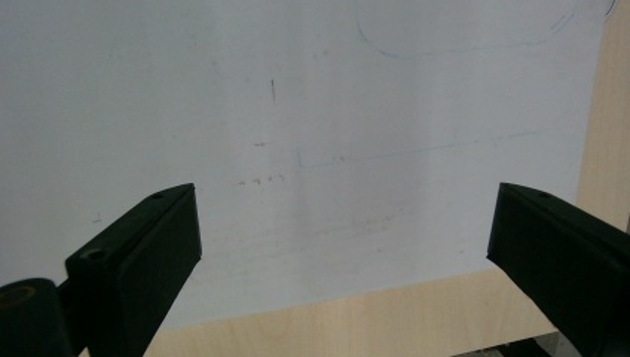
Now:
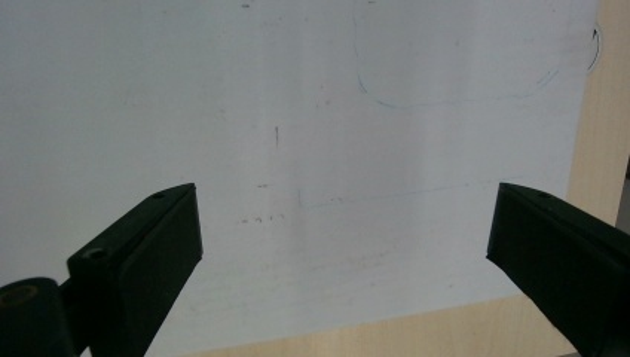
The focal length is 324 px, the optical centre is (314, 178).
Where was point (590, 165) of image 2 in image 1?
[608, 120]
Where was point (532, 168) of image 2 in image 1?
[546, 124]
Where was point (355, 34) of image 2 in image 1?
out of view
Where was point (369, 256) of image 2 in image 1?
[374, 220]
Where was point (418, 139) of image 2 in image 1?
[423, 92]
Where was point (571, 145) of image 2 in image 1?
[587, 97]
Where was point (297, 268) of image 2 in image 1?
[300, 233]
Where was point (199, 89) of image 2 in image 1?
[189, 40]
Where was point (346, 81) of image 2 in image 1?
[345, 29]
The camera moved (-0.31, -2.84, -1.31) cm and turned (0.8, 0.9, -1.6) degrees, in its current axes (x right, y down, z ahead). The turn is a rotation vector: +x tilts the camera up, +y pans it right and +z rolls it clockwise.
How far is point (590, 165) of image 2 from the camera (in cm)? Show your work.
Same point in image 1: (608, 120)
Lens distortion: small
Corrected for the turn = (608, 120) rotated by (-0.8, -0.9, 1.6) degrees = (600, 133)
Parallax in y = 133 − 165 = -32 px
Pixels from centre = 133 − 178 = -45 px
Depth = (focal length × move down − pixels from centre × move ahead) / parallax = (324 × (-2.84) − (-45) × (-1.31)) / (-32) = (-920.16 − 58.95) / (-32) = -979.11 / (-32) = 30.6 cm
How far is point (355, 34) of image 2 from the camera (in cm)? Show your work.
Same point in image 1: out of view, so can't triangulate
Estimated depth ≈ 23.2 cm
